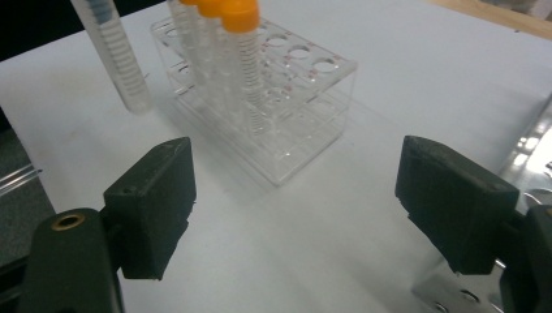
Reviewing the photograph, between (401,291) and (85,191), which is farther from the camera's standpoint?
(85,191)

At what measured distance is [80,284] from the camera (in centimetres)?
4.9

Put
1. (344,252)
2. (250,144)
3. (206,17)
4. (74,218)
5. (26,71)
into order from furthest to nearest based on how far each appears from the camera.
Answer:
(26,71)
(250,144)
(344,252)
(206,17)
(74,218)

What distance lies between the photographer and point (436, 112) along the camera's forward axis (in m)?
0.264

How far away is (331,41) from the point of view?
1.131ft

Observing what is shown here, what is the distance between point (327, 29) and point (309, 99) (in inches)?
9.03

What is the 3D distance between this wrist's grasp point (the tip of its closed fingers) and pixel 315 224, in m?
0.099

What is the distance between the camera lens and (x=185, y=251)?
19.2 centimetres

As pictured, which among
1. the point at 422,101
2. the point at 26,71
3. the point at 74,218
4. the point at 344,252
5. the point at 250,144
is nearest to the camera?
the point at 74,218

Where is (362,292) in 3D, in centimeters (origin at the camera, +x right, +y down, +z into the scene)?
(5.3, 8.4, 17.2)

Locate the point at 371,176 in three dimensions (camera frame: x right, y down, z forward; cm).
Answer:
(7.6, 1.6, 22.4)

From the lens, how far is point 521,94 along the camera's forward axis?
27.4 centimetres

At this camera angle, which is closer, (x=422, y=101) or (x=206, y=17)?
(x=206, y=17)

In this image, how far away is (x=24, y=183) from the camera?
3.282ft

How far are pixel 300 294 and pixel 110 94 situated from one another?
271 millimetres

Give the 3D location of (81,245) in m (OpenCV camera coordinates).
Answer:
(-0.039, 0.018, 0.057)

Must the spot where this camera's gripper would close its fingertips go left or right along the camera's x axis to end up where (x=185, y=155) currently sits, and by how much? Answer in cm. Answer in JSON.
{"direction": "left", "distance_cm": 3.8}

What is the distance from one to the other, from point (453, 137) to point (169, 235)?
0.821 ft

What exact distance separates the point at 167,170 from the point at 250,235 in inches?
5.09

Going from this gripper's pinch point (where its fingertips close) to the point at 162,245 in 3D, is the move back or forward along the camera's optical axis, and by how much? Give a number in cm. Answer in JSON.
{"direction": "back", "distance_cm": 3.7}

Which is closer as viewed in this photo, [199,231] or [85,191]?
[199,231]

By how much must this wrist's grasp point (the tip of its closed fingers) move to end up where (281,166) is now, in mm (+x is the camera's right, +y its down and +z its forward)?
(-4, 1, 113)

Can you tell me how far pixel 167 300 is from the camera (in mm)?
173

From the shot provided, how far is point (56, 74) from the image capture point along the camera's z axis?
32.1 cm

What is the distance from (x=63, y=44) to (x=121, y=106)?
0.168m

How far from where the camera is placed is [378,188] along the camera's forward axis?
21.7cm

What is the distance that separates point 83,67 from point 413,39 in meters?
0.393
